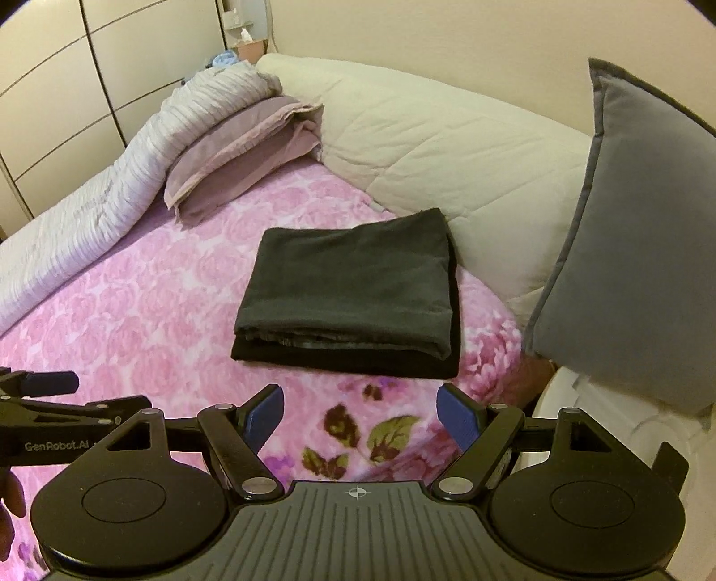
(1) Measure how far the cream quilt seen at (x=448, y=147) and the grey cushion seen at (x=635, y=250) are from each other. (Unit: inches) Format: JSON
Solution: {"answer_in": 14}
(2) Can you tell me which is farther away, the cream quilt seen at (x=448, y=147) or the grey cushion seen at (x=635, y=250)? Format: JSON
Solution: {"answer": "cream quilt"}
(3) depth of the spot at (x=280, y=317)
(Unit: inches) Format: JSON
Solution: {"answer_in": 18}
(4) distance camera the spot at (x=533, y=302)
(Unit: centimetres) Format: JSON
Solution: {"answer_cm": 46}
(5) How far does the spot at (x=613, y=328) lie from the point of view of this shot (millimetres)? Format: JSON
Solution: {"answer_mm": 322}
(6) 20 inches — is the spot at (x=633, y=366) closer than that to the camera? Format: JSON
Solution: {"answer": true}
